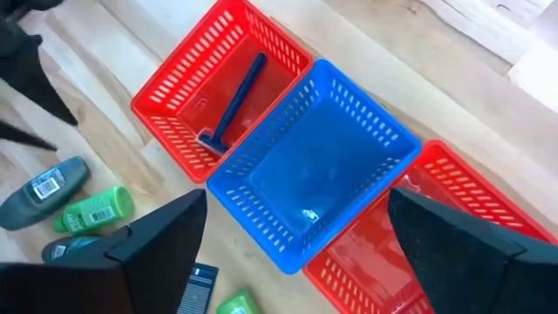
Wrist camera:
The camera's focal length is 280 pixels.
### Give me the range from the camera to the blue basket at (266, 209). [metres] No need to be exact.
Somewhere near 0.29 metres.

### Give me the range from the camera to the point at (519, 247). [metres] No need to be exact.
Somewhere near 0.06 metres.

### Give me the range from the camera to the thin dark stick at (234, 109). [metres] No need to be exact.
Somewhere near 0.30 metres.

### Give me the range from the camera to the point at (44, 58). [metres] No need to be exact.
Somewhere near 0.38 metres.

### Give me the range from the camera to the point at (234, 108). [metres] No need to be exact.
Somewhere near 0.30 metres.

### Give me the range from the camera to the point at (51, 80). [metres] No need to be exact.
Somewhere near 0.37 metres.

